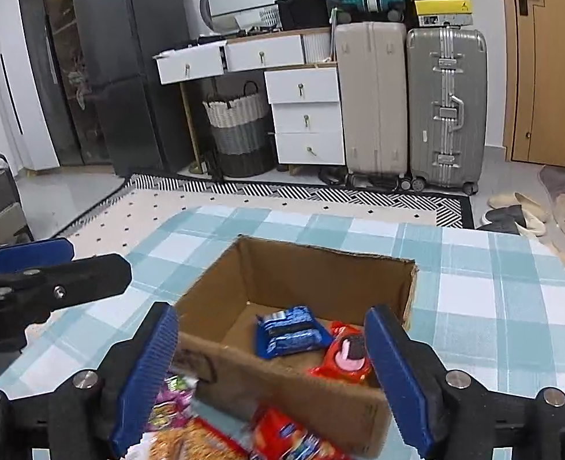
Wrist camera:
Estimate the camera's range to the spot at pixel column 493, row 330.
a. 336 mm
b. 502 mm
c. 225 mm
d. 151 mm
a
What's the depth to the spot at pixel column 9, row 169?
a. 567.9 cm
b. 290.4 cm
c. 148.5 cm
c
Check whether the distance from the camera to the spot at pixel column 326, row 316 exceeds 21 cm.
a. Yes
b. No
a
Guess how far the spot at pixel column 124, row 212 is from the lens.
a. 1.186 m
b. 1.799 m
b
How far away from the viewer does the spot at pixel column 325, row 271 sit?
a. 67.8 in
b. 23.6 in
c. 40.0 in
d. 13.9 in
d
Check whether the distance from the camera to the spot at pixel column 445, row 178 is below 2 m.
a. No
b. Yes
b
